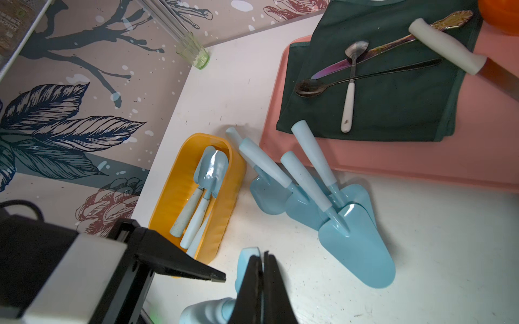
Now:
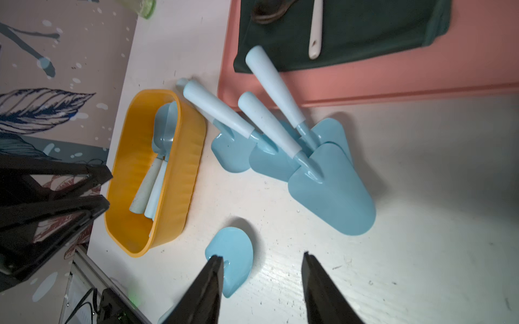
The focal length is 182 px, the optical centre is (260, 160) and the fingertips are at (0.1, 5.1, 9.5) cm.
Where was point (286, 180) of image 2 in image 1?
[316, 229]
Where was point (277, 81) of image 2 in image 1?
[315, 147]
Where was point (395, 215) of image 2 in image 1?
[411, 275]
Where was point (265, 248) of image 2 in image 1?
[291, 287]
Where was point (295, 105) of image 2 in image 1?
[328, 168]
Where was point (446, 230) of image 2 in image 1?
[455, 296]
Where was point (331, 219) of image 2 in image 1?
[355, 270]
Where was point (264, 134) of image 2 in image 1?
[300, 186]
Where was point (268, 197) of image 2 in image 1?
[297, 240]
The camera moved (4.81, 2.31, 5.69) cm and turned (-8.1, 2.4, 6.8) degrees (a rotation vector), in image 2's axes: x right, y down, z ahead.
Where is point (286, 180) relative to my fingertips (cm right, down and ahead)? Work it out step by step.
Same point in image 1: (316, 229)
Lens distortion: small
Corrected for the turn = (316, 229) rotated by (8.1, -2.4, -6.8) degrees = (312, 194)
Parallax in x = 312 - 286 = 26 px
Pixels from centre = 312 - 260 = 52 px
Depth = (focal length * move right - pixels from centre * move ahead) / parallax = (182 * 4.81 - 52 * 5.69) / 26 = (875.42 - 295.88) / 26 = 579.54 / 26 = 22.3 cm
Right of the camera ≈ 3.2 cm
Down from the camera ≈ 2.3 cm
Offset = (right, down, depth) - fingertips = (3.2, 2.3, 22.3) - (0.1, 5.1, 9.5) = (3.1, -2.8, 12.8) cm
Between the fingers? no
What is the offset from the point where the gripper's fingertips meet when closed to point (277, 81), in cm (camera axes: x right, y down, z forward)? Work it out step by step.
Same point in image 1: (315, 147)
Lens distortion: small, but non-square pixels can throw off triangulation
Estimated depth ≈ 21.6 cm
Right of the camera ≈ 2.0 cm
Down from the camera ≈ -8.7 cm
Offset = (right, down, depth) - fingertips = (2.0, -8.7, 21.6) - (0.1, 5.1, 9.5) = (1.9, -13.8, 12.1) cm
Between the fingers? no
